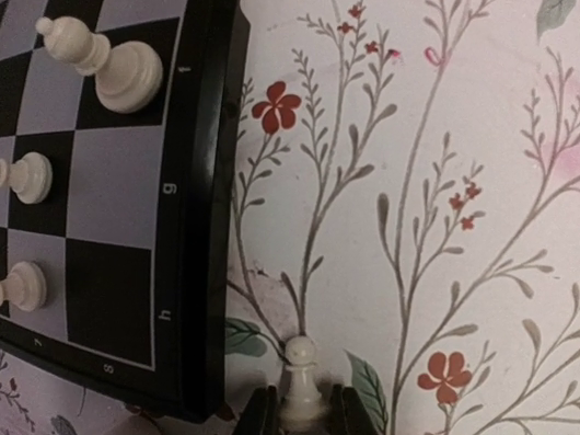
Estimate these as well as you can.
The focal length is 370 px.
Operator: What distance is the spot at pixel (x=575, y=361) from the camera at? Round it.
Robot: 8 centimetres
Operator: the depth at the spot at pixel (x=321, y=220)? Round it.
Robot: 10 centimetres
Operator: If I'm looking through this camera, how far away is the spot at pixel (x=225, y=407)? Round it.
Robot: 10 centimetres
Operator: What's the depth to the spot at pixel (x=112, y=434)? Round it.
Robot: 9 centimetres
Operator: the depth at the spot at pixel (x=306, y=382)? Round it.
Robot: 9 centimetres
